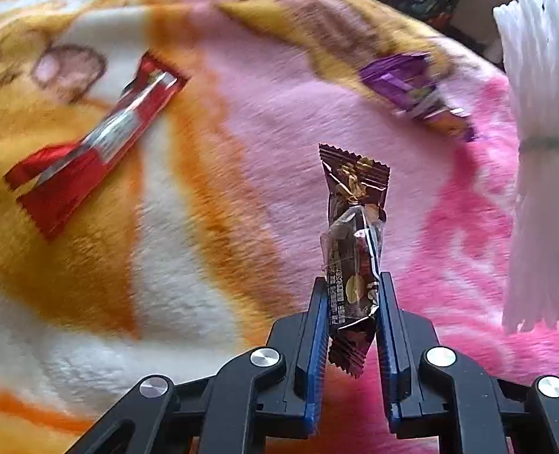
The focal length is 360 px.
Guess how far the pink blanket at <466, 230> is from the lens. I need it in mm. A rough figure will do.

175 millimeters

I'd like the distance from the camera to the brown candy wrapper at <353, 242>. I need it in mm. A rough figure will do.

115 millimeters

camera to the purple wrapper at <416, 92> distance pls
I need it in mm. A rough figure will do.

195 millimeters

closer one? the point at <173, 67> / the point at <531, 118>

the point at <531, 118>

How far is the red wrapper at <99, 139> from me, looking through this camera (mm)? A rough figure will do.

128 millimeters

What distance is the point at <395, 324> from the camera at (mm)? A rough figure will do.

90 millimeters

